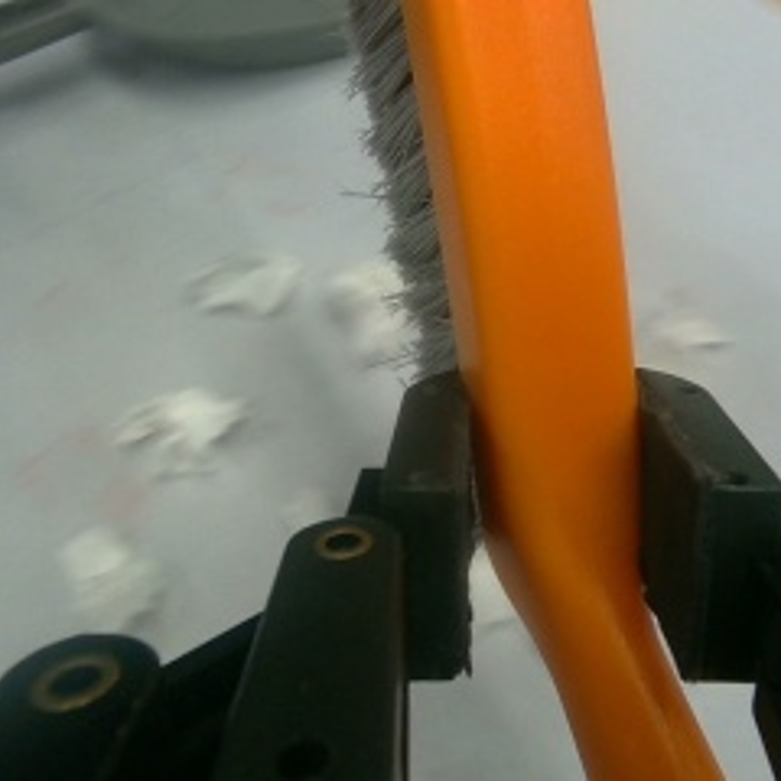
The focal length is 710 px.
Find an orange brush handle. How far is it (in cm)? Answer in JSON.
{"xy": [506, 56], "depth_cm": 8.5}
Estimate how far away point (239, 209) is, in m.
0.32
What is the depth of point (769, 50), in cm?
35.4
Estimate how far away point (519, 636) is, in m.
0.22
